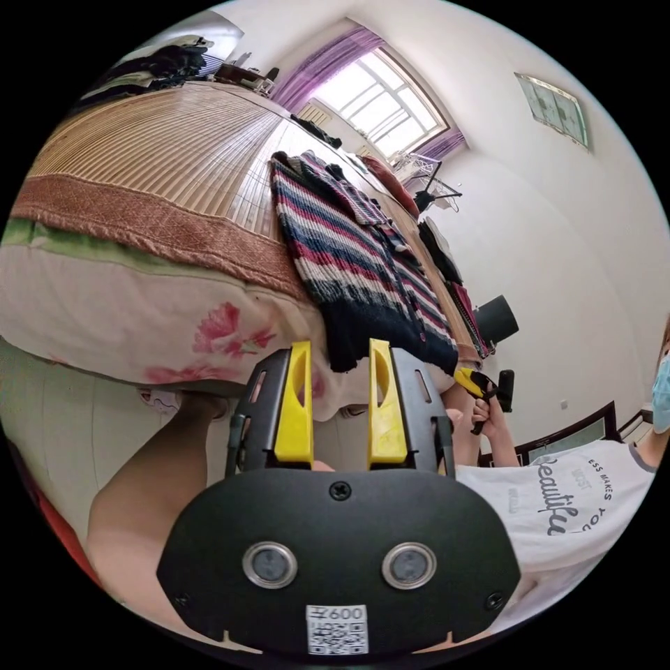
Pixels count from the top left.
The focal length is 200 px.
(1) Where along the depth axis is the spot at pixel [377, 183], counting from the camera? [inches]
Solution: 56.6 in.
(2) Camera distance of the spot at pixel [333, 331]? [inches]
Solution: 10.2 in.
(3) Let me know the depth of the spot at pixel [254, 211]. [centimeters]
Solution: 24.5 cm.
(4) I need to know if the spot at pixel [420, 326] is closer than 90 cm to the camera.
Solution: Yep.
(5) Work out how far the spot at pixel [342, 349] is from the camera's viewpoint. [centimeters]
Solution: 26.9 cm.
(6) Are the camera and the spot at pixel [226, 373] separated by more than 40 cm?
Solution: Nope.
